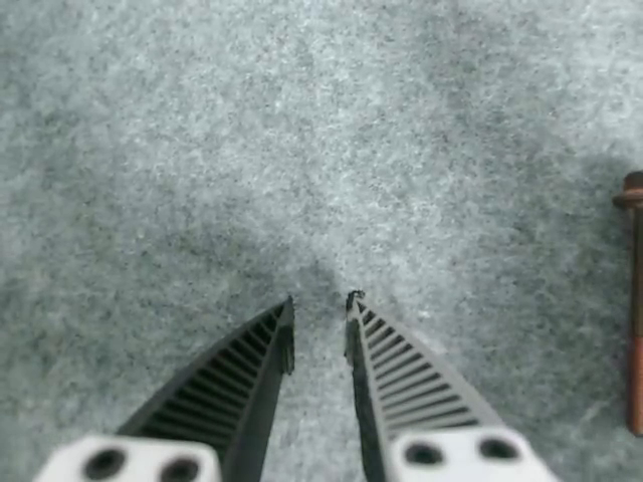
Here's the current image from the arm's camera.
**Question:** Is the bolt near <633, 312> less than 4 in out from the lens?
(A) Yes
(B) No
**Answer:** (B) No

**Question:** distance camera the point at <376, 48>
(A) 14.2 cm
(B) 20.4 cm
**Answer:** (A) 14.2 cm

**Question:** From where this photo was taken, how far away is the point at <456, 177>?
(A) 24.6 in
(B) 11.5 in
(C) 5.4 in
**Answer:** (C) 5.4 in

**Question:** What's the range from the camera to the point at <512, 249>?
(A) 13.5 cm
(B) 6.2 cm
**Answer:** (A) 13.5 cm

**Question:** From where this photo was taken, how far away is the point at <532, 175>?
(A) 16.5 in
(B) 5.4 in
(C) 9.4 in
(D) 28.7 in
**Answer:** (B) 5.4 in

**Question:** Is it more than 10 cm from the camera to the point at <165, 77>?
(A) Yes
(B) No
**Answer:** (A) Yes

